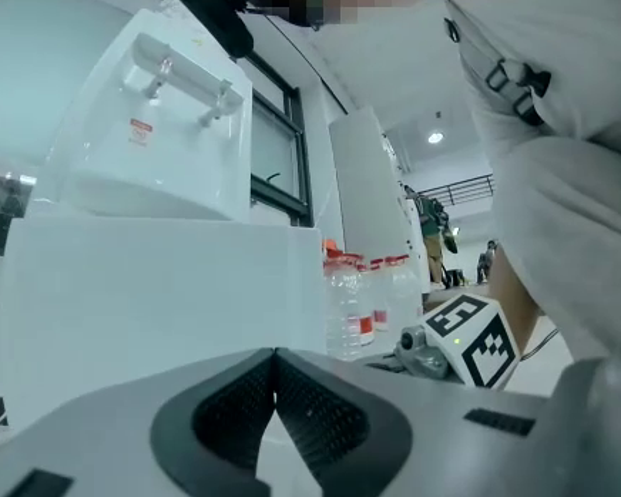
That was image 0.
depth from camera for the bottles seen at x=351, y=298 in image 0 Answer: 77.5 cm
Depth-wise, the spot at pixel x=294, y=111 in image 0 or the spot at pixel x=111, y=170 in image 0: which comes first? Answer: the spot at pixel x=111, y=170 in image 0
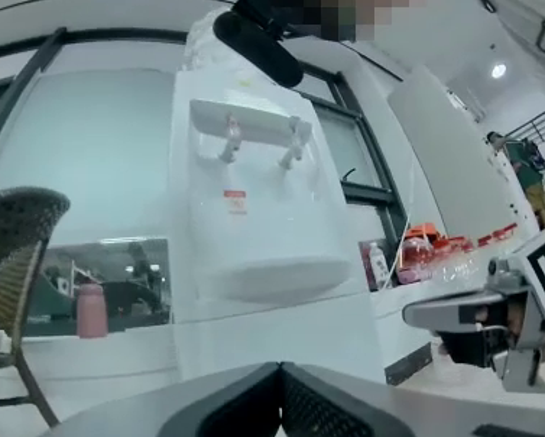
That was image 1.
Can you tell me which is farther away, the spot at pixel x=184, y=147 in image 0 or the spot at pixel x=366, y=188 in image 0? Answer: the spot at pixel x=366, y=188 in image 0
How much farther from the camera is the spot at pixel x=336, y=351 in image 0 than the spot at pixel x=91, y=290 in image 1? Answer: 28.6 cm
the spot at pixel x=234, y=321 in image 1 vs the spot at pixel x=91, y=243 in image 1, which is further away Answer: the spot at pixel x=91, y=243 in image 1
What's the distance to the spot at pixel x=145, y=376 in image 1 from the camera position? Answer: 38.0 cm
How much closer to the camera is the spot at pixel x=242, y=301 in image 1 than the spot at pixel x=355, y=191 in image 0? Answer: 136.8 cm
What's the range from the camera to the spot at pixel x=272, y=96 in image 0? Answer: 182.9 cm
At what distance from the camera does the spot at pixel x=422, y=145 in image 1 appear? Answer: 135.6 cm
